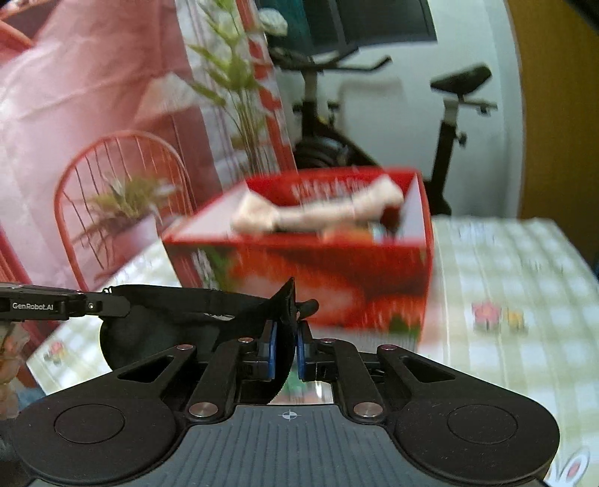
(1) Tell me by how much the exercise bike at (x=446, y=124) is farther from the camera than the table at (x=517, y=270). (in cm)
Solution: By about 47.1 cm.
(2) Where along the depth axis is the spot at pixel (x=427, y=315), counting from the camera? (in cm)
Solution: Its depth is about 30.3 cm.
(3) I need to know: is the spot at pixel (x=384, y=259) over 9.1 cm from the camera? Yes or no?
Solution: Yes.
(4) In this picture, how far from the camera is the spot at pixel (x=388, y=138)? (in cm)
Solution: It's 120.0 cm away.
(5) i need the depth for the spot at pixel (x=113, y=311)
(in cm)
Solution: The camera is 22.0 cm from the spot at pixel (x=113, y=311).
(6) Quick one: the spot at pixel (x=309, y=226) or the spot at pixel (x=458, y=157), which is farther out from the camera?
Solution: My answer is the spot at pixel (x=458, y=157).
